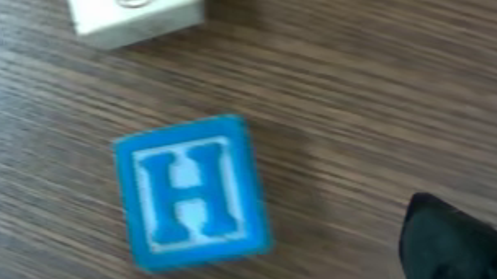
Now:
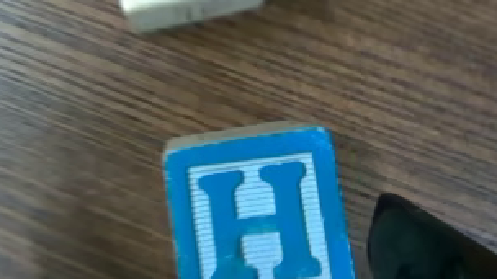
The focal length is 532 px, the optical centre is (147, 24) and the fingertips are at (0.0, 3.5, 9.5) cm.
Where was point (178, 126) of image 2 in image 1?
[144, 124]
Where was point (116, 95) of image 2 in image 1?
[93, 102]
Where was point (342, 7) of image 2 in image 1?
[274, 17]
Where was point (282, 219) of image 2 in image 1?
[205, 188]
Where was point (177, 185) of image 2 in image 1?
[123, 165]
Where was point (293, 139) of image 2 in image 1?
[211, 125]
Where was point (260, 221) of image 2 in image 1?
[189, 190]
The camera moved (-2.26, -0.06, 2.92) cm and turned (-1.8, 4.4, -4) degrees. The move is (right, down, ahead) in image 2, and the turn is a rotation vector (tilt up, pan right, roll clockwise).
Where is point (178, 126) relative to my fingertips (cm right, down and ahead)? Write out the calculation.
Match in image 1: (144, 124)
Lens distortion: small
With the camera's turn undone = (144, 124) rotated by (1.8, -4.4, 4) degrees = (97, 105)
Disparity in x = 97 - 178 = -81 px
Pixels from centre = 97 - 147 = -50 px
Depth = (focal length * move right - pixels from centre * move ahead) / disparity = (532 * (-2.26) - (-50) * 2.92) / (-81) = (-1202.32 - (-146)) / (-81) = -1056.32 / (-81) = 13.0 cm
Right of the camera = (x - centre x) * depth / focal length = (178 - 147) * 13.0 / 532 = 0.8 cm
Down from the camera = (y - centre y) * depth / focal length = (126 - 24) * 13.0 / 532 = 2.5 cm
Offset = (right, down, depth) - fingertips = (0.8, 2.5, 13.0) - (0.0, 3.5, 9.5) = (0.8, -1.0, 3.5) cm
Would closing now pinch that exact spot? no
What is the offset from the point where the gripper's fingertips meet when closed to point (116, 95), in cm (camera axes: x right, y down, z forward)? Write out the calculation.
Match in image 1: (93, 102)
Lens distortion: small
With the camera's turn undone = (93, 102) rotated by (1.8, -4.4, 4) degrees = (47, 80)
Disparity in x = 47 - 116 = -69 px
Pixels from centre = 47 - 147 = -100 px
Depth = (focal length * move right - pixels from centre * move ahead) / disparity = (532 * (-2.26) - (-100) * 2.92) / (-69) = (-1202.32 - (-292)) / (-69) = -910.32 / (-69) = 13.2 cm
Right of the camera = (x - centre x) * depth / focal length = (116 - 147) * 13.2 / 532 = -0.8 cm
Down from the camera = (y - centre y) * depth / focal length = (95 - 24) * 13.2 / 532 = 1.8 cm
Offset = (right, down, depth) - fingertips = (-0.8, 1.8, 13.2) - (0.0, 3.5, 9.5) = (-0.8, -1.7, 3.7) cm
Would closing now pinch that exact spot? no
